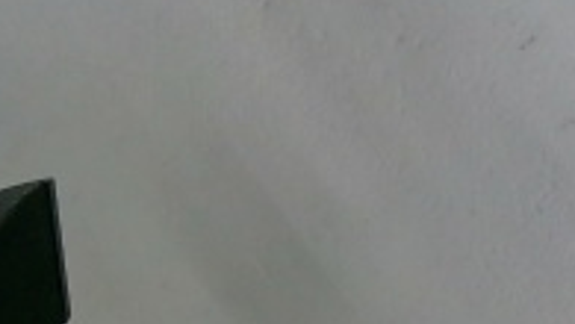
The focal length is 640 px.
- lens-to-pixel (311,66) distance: 18.9 cm
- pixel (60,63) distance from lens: 18.2 cm
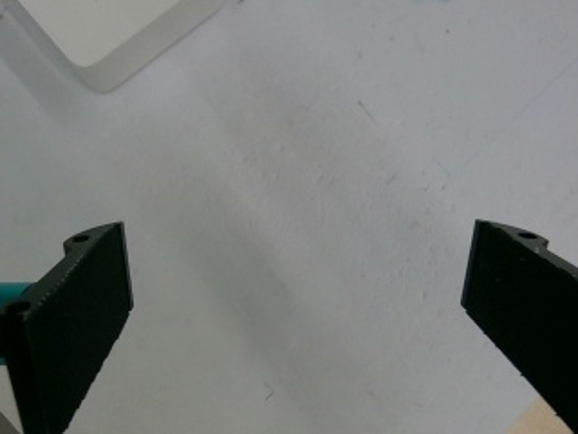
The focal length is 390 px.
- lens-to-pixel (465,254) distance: 22.3 cm
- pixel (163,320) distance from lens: 19.0 cm
